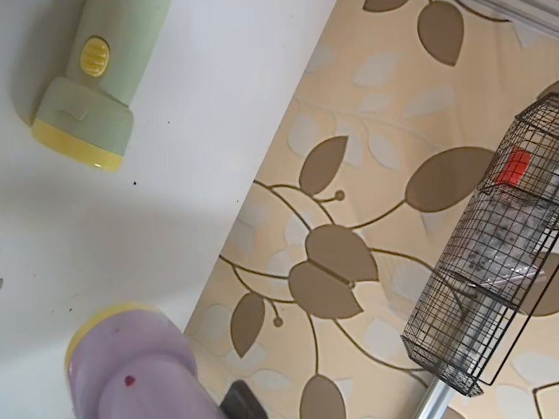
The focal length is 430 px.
What's the range from the camera to point (51,135)? [mm]
By my estimate, point (51,135) is 211 millimetres from the camera.
How far is point (509,70) to point (202,113)? [mm]
The actual distance between point (509,70) and point (202,113) is close to 532 millimetres.
In the actual world, point (34,365) is how far from point (196,247)? [mm]
The segment joining point (34,365) and point (196,247) has a length of 253 millimetres.
Find the distance between point (396,28) and the camera. [mm]
The depth of point (396,28) is 727 millimetres.
Judge whether point (196,247) lies more than 390 millimetres away from the camera.
Yes.
Estimate depth: point (370,376). [mm]
Point (370,376) appears at a camera distance of 707 millimetres.
At what distance from the camera does point (509,70) appear? [mm]
Point (509,70) has a depth from the camera of 692 millimetres.
